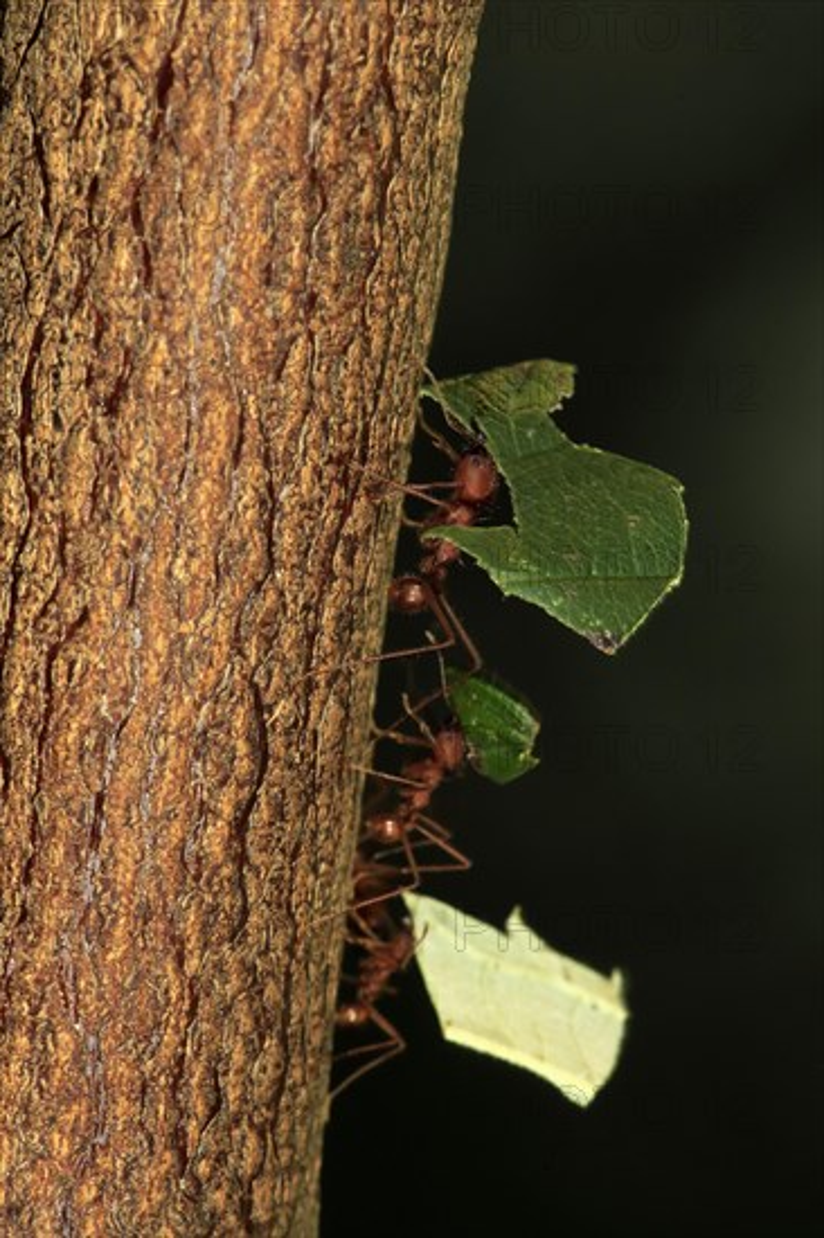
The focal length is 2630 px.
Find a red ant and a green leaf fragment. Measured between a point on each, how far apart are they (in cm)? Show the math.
Red ant: at (417, 800), depth ≈ 16.4 cm
Green leaf fragment: at (566, 507), depth ≈ 13.1 cm
Difference in the image plane ≈ 1.8 cm
Depth difference = 16.4 - 13.1 = 3.3 cm
Total distance = sqrt(difference in the image plane^2 + depth difference^2) = sqrt(1.8^2 + 3.3^2) = 3.8 cm
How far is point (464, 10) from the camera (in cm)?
12.5
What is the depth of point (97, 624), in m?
0.123
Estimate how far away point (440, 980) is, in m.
0.152
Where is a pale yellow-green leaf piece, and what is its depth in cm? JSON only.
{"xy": [518, 998], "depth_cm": 15.1}
